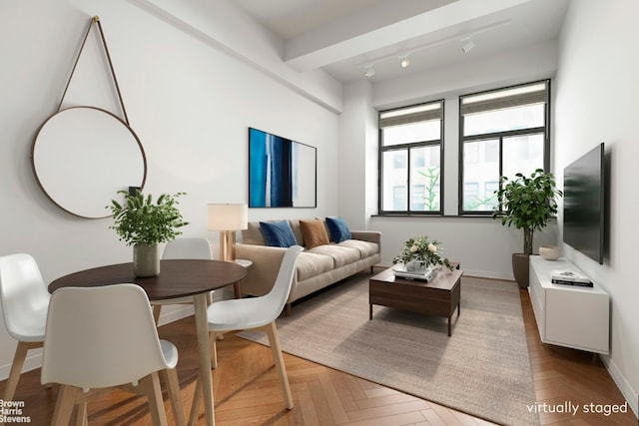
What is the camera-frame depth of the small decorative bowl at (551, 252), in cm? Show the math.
Edge pixels: (538, 253), (561, 253)
Physical size across the view ≈ 23.6 cm
Apparent size = 561 - 538 = 23 px
Focal length ≈ 300 px
Distance = focal length × physical size / apparent size = 300 × 23.6 / 23 = 307.8 cm
